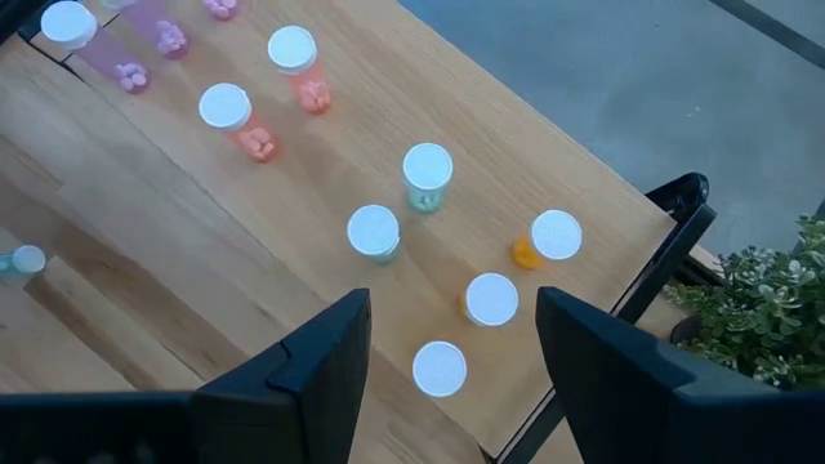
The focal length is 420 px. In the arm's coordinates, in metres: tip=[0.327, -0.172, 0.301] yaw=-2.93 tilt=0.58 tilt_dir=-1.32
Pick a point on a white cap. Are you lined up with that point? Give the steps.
White cap: pixel (440, 365)
Spot straight below the gripper: (444, 318)
Gap right in the image: about -0.003 m
Gap up in the image: about -0.024 m
Image right, in the arm's axes = (cos(yaw), sin(yaw)) = (cos(-2.93), sin(-2.93)) = (-0.978, -0.210)
Image up, in the arm's axes = (-sin(yaw), cos(yaw)) = (0.210, -0.978)
Move = gap right * image right + gap up * image up = -0.003 * (-0.978, -0.210) + (-0.024) * (0.210, -0.978) = (-0.002, 0.024) m
New position = tip + move = (0.327, -0.172) + (-0.002, 0.024) = (0.325, -0.148) m
Length of the move = sqrt((-0.002)^2 + 0.024^2) = 0.024 m
Lined up (within 0.02 m)? 0.024 >= 0.02, so no
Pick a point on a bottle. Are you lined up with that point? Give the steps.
Bottle: pixel (293, 49)
Spot straight below the gripper: (444, 318)
Gap right in the image: about -0.083 m
Gap up in the image: about 0.146 m
Image right, in the arm's axes = (cos(yaw), sin(yaw)) = (cos(-2.93), sin(-2.93)) = (-0.978, -0.210)
Image up, in the arm's axes = (-sin(yaw), cos(yaw)) = (0.210, -0.978)
Move = gap right * image right + gap up * image up = -0.083 * (-0.978, -0.210) + 0.146 * (0.210, -0.978) = (0.112, -0.125) m
New position = tip + move = (0.327, -0.172) + (0.112, -0.125) = (0.439, -0.297) m
Length of the move = sqrt(0.112^2 + (-0.125)^2) = 0.168 m
Lined up (within 0.02 m)? 0.168 >= 0.02, so no
